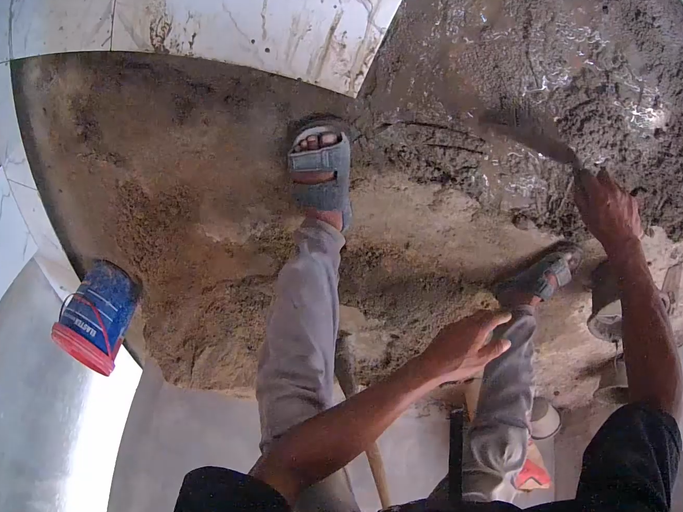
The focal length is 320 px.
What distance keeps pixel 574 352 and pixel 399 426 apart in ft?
2.834

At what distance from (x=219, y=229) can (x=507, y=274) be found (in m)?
0.762

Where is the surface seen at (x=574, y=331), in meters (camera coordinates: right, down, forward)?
(0.830, 0.255, 0.900)

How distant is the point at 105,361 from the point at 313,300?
1.049 metres

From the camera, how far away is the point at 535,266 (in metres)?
0.667

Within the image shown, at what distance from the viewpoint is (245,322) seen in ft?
3.309

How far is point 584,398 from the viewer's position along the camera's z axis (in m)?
1.309

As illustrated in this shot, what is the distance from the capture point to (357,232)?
2.449ft

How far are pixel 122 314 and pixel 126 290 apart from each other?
0.097 meters

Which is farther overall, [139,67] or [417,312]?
[417,312]

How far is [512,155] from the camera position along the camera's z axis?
0.486 meters

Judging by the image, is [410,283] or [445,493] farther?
[410,283]

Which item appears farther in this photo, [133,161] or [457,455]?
[133,161]

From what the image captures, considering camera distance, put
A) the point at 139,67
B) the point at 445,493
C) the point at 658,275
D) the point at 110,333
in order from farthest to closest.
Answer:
the point at 110,333 > the point at 658,275 > the point at 139,67 > the point at 445,493

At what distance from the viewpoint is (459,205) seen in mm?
632

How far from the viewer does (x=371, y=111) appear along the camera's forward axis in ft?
1.617

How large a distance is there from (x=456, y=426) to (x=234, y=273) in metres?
0.749

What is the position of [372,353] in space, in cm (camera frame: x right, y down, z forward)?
(11.0, 35.5, 112.6)

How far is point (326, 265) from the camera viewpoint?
56.3 centimetres

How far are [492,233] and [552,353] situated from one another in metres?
0.781

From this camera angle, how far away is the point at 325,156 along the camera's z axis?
54.8cm

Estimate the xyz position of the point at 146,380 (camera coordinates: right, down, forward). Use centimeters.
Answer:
(-72.0, 42.1, 93.2)

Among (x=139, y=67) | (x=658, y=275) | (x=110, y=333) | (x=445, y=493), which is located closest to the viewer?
(x=445, y=493)
